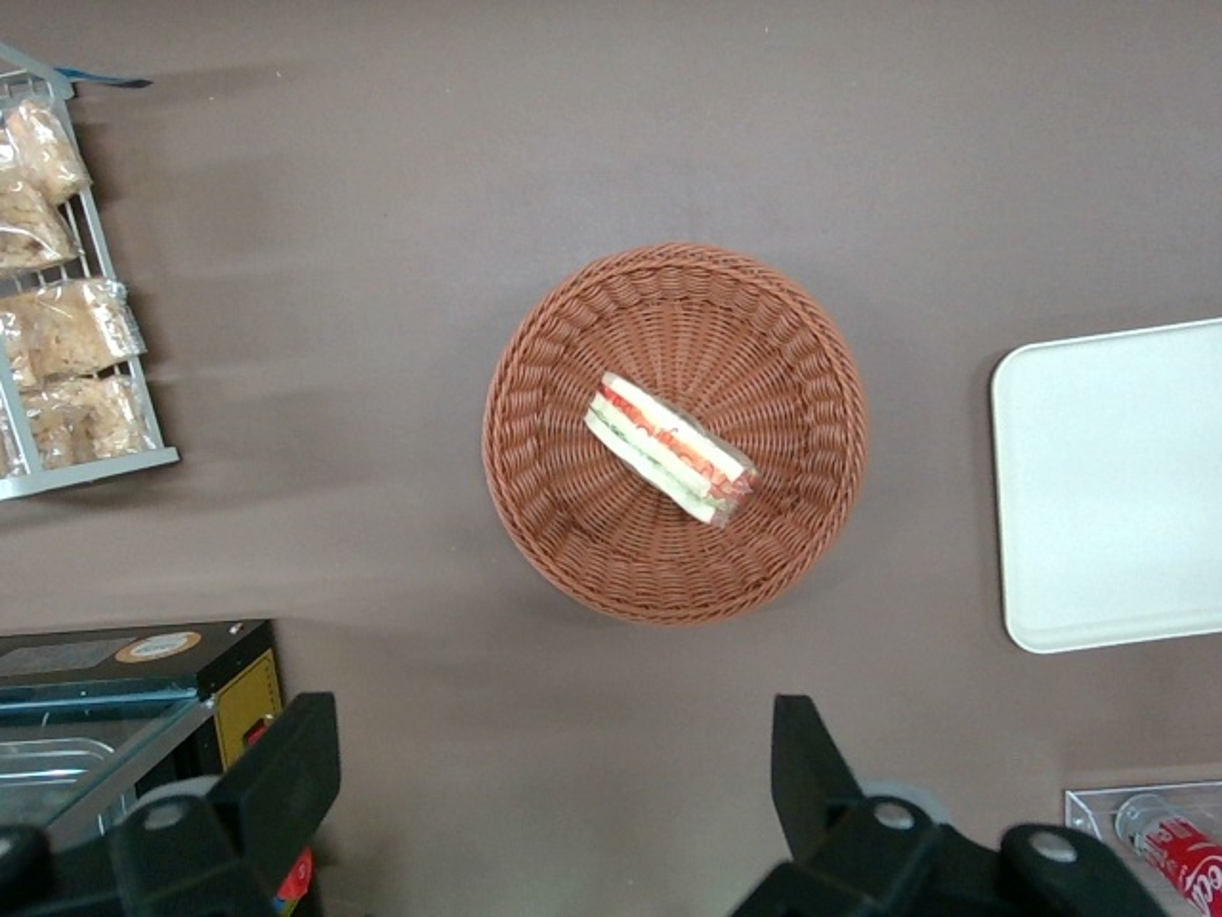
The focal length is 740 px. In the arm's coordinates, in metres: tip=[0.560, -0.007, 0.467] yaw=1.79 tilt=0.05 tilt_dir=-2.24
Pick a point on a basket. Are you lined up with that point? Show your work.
Basket: at (556, 554)
Going straight down, the gripper lands at: (617, 463)
Error right in the image ≈ -0.050 m
Error up in the image ≈ -0.071 m
Image right, in the arm's axes = (cos(yaw), sin(yaw)) = (cos(1.79), sin(1.79)) = (-0.217, 0.976)
Image up, in the arm's axes = (-sin(yaw), cos(yaw)) = (-0.976, -0.217)
Move = error right · image right + error up · image up = -0.050 · (-0.217, 0.976) + (-0.071) · (-0.976, -0.217) = (0.080, -0.033) m
Target = tip + move = (0.560, -0.007) + (0.080, -0.033) = (0.640, -0.040) m
Distance to move = √(0.080² + (-0.033)²) = 0.087 m
Lined up (within 0.02 m)? 0.087 ≥ 0.02, so no
